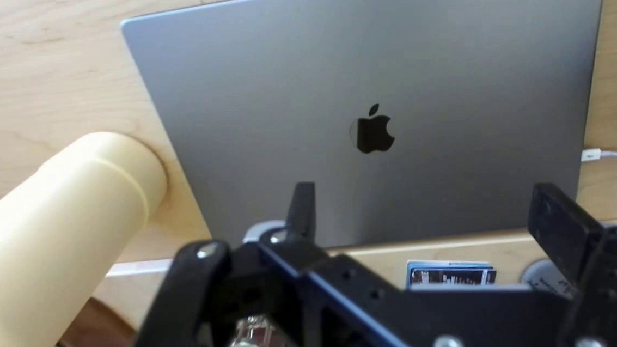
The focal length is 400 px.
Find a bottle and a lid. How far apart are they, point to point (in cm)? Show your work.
Bottle: pixel (98, 210), depth ≈ 29.2 cm
Lid: pixel (457, 53), depth ≈ 30.7 cm
Difference across the image ≈ 29.2 cm
Depth difference = 30.7 - 29.2 = 1.5 cm
Distance = sqrt(difference across the image^2 + depth difference^2) = sqrt(29.2^2 + 1.5^2) = 29.2 cm
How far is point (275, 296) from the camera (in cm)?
11.7
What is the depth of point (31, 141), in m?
0.363
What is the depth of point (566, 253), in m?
0.134
